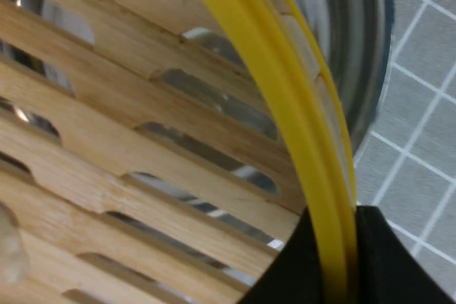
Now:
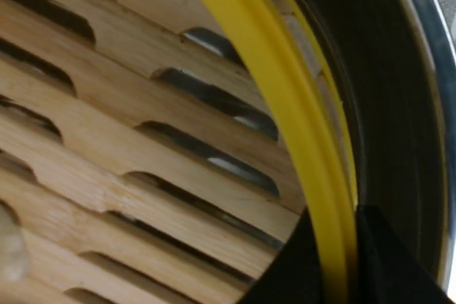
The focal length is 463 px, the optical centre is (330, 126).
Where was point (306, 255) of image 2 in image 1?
on the gripper
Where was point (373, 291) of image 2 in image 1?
on the gripper
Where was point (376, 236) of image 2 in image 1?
on the gripper
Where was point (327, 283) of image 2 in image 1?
on the gripper
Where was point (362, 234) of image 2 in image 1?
on the gripper
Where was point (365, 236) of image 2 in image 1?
on the gripper
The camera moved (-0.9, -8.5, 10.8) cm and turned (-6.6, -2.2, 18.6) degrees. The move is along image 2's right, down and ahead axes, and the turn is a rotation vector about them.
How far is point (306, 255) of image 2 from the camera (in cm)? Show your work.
Match in image 1: it moves with the camera, so can't triangulate
Estimated depth ≈ 8.9 cm
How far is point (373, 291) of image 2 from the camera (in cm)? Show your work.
Match in image 1: it moves with the camera, so can't triangulate
Estimated depth ≈ 8.2 cm
